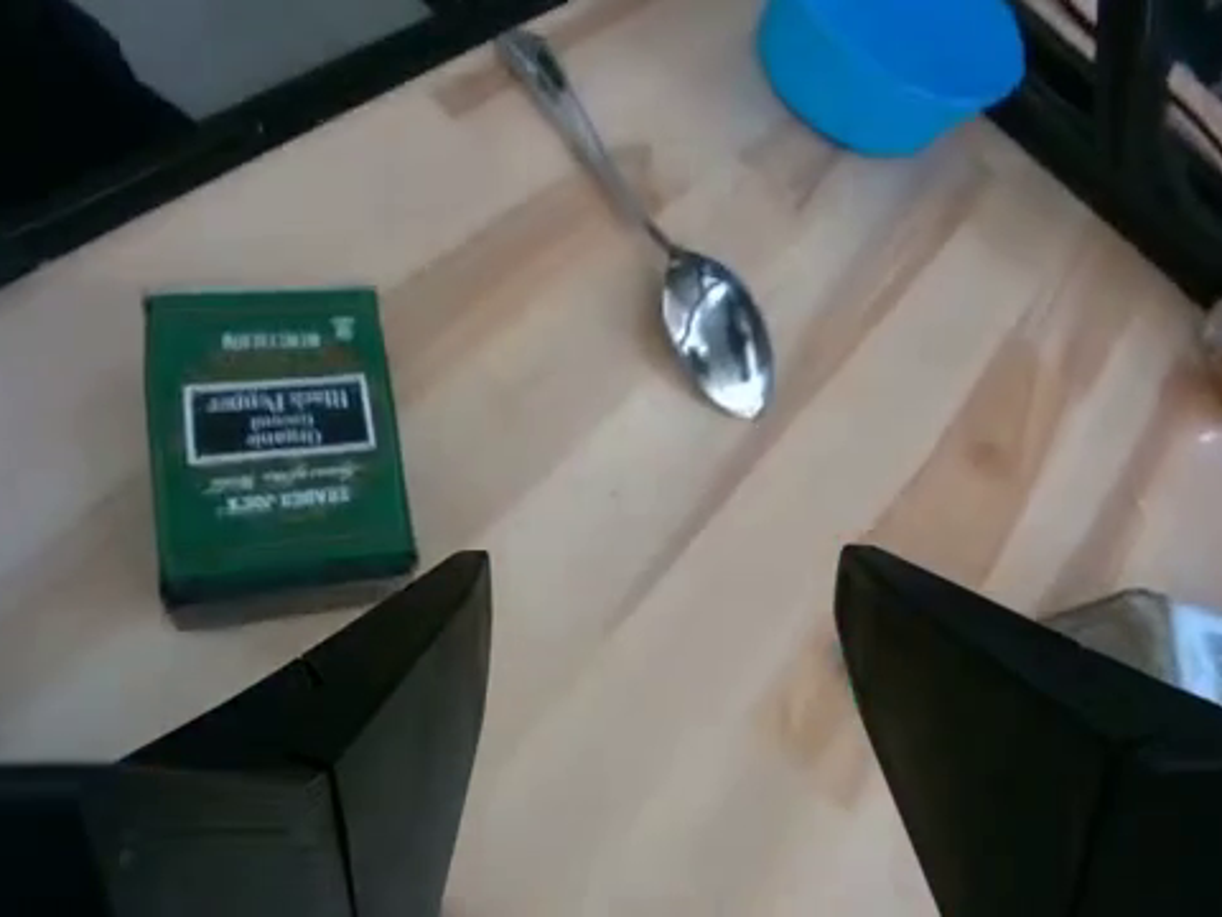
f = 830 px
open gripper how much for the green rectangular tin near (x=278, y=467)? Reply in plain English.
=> It's about 5.6 cm across.
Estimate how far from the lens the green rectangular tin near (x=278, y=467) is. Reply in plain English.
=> Roughly 19.9 cm.
